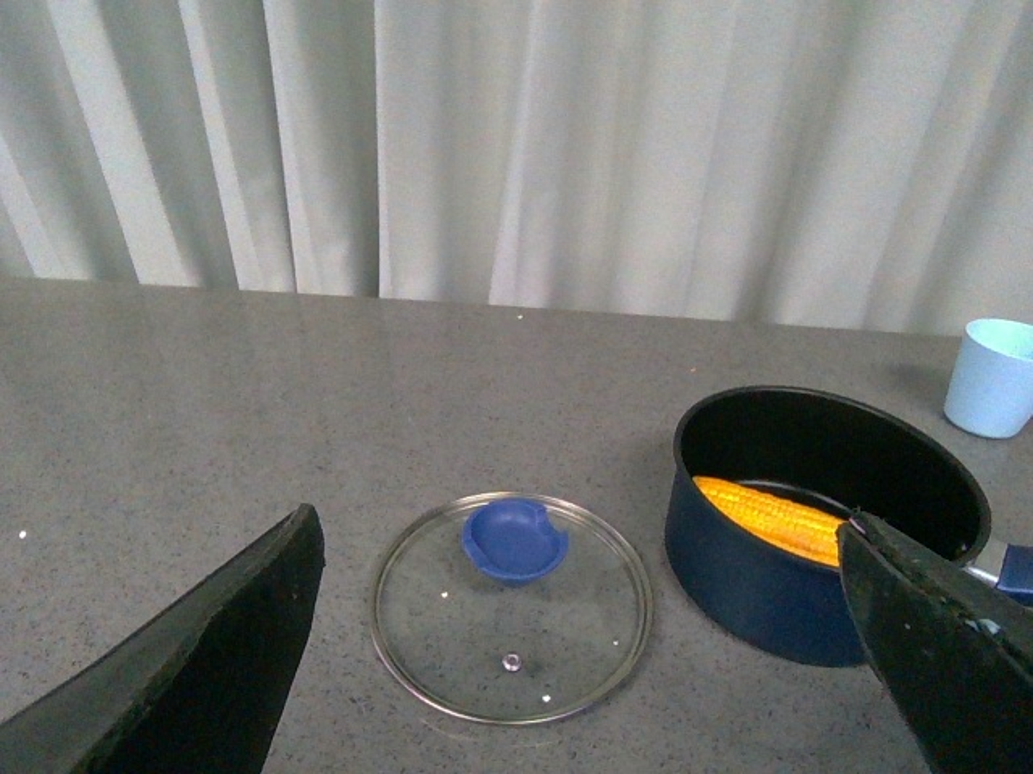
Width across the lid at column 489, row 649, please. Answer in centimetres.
16.4
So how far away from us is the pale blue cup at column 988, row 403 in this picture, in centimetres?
53.2
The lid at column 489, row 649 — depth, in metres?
0.358
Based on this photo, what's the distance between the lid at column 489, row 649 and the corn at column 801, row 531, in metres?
0.195
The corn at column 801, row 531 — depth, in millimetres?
381
